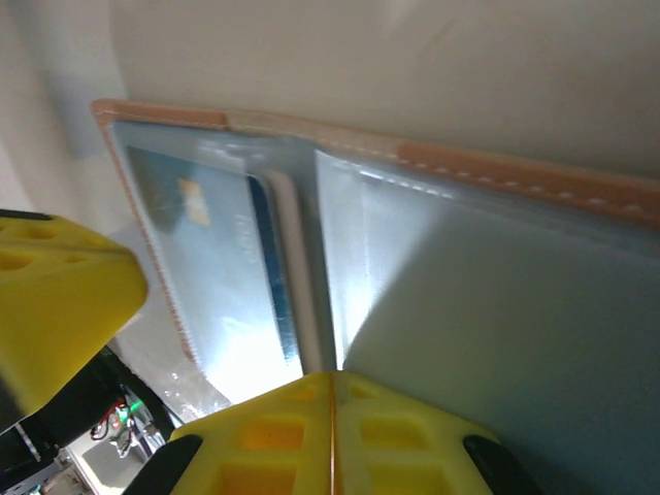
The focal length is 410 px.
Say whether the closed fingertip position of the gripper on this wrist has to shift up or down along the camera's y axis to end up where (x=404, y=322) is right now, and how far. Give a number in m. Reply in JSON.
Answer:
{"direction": "up", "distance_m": 0.020}

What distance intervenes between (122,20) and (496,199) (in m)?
0.098

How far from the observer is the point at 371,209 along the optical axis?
67 millimetres

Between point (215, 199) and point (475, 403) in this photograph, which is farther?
point (215, 199)

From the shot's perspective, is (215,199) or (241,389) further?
(241,389)

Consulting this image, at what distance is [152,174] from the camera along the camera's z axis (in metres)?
0.106

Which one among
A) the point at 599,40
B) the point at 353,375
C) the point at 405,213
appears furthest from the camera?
the point at 353,375

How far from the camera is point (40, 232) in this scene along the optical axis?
0.119 metres

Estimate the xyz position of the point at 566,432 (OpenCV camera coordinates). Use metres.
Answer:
(0.036, 0.028, 0.061)

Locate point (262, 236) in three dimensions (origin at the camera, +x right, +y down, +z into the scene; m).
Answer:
(-0.014, -0.002, 0.084)

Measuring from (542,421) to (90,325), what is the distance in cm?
10.4

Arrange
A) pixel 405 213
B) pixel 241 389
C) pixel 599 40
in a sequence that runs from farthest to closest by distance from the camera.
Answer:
pixel 241 389 → pixel 405 213 → pixel 599 40

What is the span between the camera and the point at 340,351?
0.090 metres

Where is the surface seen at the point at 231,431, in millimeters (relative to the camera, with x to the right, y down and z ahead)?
(-16, 30, 65)

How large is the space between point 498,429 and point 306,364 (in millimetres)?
44

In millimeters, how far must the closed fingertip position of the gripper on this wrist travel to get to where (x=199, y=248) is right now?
50

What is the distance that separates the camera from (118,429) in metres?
0.375

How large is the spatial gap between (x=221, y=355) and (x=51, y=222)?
0.066 m

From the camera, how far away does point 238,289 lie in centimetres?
10.1

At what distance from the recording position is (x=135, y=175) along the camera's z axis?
0.113m

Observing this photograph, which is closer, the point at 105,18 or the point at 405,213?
the point at 405,213

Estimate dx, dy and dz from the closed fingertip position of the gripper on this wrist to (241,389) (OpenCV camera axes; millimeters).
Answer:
(-29, 13, 38)

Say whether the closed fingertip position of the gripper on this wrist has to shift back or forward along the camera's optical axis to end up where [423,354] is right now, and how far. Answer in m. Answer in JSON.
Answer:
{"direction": "back", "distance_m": 0.020}

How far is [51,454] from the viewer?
0.318 meters

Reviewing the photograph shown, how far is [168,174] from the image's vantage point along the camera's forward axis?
100 millimetres

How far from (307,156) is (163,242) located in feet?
0.228
